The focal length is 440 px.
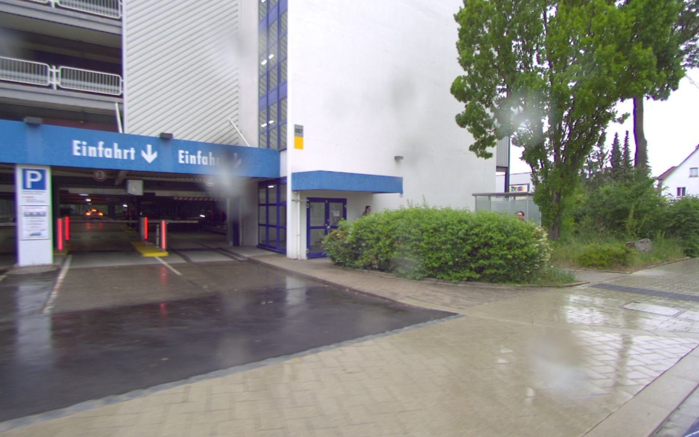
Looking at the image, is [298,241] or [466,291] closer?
[466,291]

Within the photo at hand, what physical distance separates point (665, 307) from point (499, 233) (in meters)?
3.03

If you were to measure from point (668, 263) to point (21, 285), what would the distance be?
19.0 m

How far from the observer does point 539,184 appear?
16.3m

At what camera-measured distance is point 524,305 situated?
9.48 meters

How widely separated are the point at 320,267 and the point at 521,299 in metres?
5.90

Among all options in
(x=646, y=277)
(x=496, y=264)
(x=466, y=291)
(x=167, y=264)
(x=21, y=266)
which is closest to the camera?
(x=466, y=291)

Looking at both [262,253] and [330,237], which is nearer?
[330,237]

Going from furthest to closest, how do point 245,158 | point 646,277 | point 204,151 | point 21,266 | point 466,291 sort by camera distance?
1. point 245,158
2. point 204,151
3. point 646,277
4. point 21,266
5. point 466,291

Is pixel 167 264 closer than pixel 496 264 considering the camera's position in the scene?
No

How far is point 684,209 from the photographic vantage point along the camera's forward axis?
1953cm

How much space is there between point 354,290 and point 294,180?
6857 mm

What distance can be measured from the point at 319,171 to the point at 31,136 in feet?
25.4

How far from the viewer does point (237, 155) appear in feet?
48.9

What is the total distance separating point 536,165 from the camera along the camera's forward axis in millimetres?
16311

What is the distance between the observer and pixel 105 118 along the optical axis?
65.1ft

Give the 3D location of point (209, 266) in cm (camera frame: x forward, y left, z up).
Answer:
(1288, 415, -137)

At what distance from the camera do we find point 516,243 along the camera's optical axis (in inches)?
369

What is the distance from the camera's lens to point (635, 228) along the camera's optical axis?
1850 centimetres

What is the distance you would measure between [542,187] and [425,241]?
823 centimetres

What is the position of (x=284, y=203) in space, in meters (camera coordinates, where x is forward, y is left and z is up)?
(15.88, 2.38, 0.54)

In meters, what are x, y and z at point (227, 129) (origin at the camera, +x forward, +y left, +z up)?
(19.90, 5.57, 3.89)

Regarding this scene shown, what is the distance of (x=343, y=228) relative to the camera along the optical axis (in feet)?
41.3
